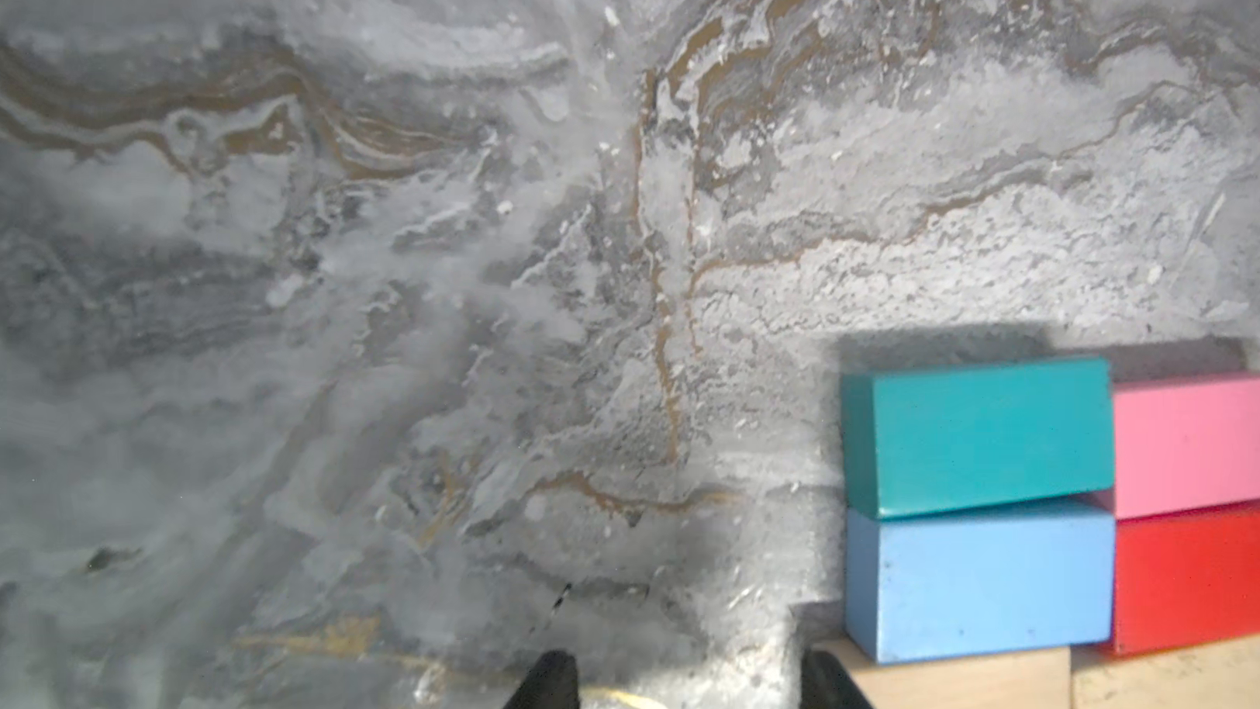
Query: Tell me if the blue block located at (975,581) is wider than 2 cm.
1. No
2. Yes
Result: 2. Yes
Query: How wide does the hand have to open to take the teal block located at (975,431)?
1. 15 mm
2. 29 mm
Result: 2. 29 mm
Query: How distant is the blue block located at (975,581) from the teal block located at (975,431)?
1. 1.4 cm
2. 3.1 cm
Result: 2. 3.1 cm
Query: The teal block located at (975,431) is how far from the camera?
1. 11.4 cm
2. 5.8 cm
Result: 1. 11.4 cm
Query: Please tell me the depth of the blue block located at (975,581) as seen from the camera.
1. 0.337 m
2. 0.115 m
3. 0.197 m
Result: 2. 0.115 m
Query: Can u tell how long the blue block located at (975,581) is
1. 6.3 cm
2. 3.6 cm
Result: 1. 6.3 cm
